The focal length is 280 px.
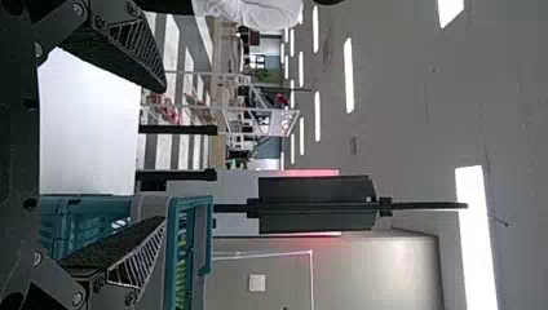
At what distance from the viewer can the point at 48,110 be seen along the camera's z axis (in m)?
0.451

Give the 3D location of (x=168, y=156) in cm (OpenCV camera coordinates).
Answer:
(-132.0, 3.8, 350.3)

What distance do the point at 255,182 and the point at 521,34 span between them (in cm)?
208.4

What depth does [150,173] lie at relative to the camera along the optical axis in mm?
1831

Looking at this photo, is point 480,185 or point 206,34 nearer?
point 480,185

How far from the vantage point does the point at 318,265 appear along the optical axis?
89.45 inches

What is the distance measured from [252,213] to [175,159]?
2508 mm

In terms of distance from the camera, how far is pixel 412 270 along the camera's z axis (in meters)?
2.315

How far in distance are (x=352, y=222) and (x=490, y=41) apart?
5.272ft

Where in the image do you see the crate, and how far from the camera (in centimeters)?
[186, 257], 62.2 centimeters

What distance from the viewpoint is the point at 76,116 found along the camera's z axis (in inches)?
20.59

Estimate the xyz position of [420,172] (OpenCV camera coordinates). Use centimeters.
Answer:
(140.1, 17.7, 266.3)

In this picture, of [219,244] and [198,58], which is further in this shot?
[198,58]

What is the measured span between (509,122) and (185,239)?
2.073 meters

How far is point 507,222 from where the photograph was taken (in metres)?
1.733

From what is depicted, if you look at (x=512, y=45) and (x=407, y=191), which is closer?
(x=512, y=45)

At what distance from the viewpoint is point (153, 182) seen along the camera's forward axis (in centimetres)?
224.8

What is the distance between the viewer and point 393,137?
10.457ft
